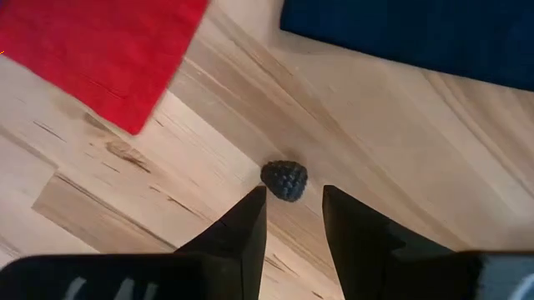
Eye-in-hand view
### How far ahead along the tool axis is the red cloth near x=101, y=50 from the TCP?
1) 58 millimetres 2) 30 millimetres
1

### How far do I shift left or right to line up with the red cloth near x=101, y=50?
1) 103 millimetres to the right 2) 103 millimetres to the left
2

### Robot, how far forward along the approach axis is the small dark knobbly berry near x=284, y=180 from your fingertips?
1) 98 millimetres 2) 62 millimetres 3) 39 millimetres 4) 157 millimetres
3

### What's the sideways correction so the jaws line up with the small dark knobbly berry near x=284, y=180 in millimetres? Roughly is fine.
4 millimetres to the left.

